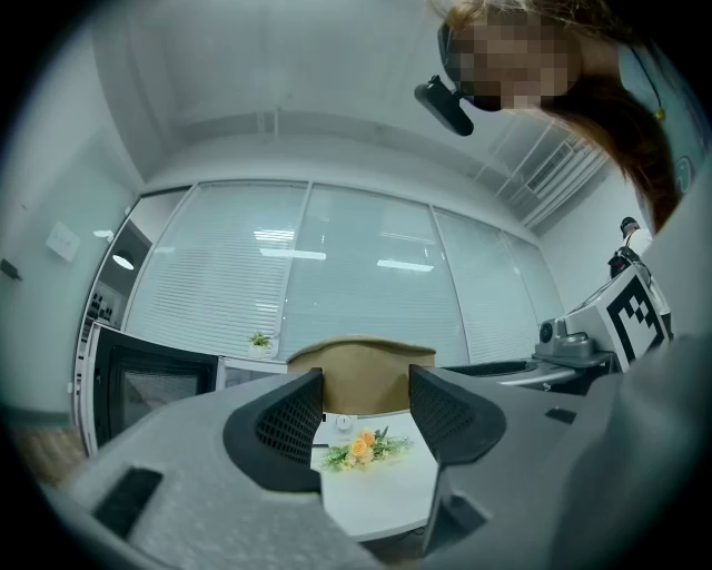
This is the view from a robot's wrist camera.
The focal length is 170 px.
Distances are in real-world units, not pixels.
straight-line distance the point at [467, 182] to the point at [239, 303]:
292.0 cm.
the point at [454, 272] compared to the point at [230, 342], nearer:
The point at [230, 342].
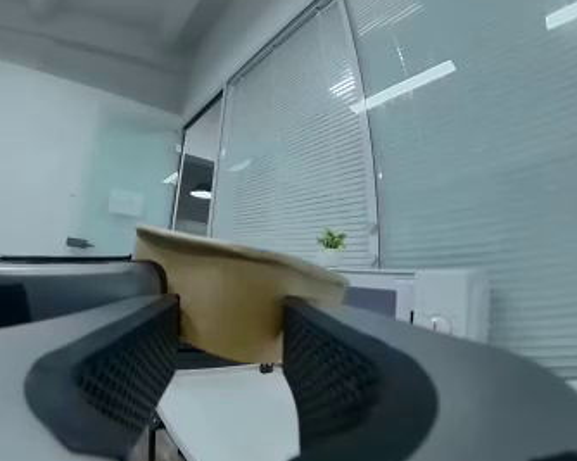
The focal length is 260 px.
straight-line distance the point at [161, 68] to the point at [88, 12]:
106.5 cm.
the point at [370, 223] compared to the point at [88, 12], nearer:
The point at [370, 223].
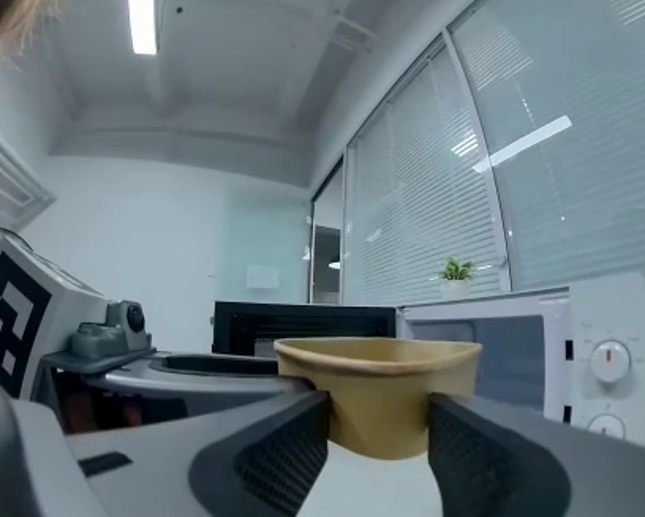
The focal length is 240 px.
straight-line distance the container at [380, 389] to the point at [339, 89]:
277.5 cm.
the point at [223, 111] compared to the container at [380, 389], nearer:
The container at [380, 389].
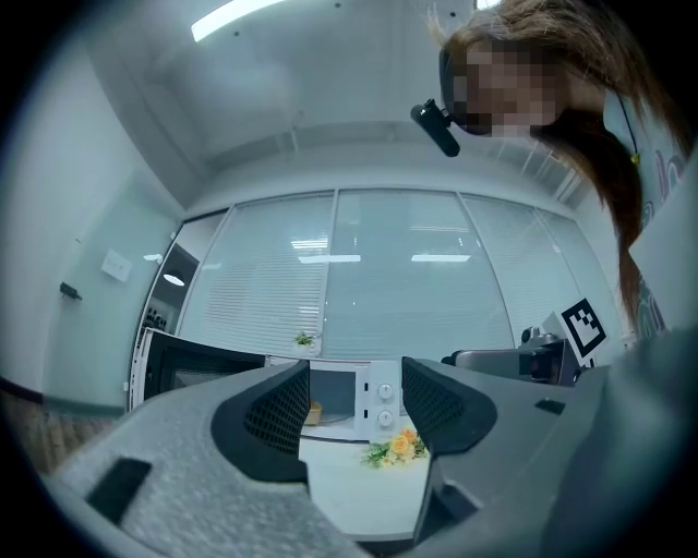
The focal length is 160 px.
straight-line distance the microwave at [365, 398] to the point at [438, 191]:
155.9 cm.
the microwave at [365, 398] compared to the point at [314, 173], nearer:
The microwave at [365, 398].
